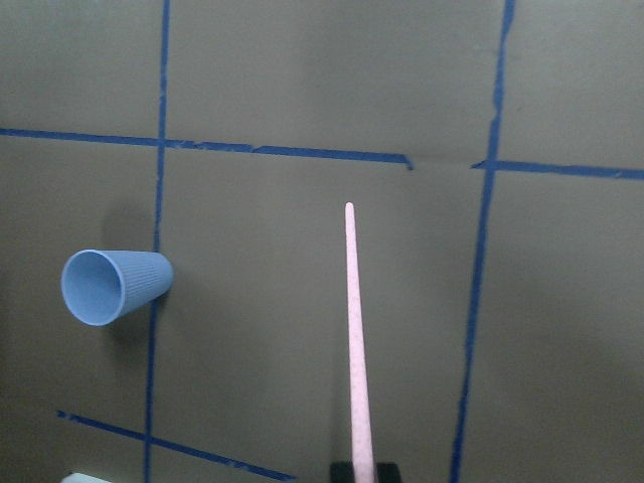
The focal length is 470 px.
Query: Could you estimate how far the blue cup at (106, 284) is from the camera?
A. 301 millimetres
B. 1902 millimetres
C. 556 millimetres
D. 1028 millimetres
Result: C. 556 millimetres
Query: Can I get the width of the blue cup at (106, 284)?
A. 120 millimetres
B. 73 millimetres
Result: B. 73 millimetres
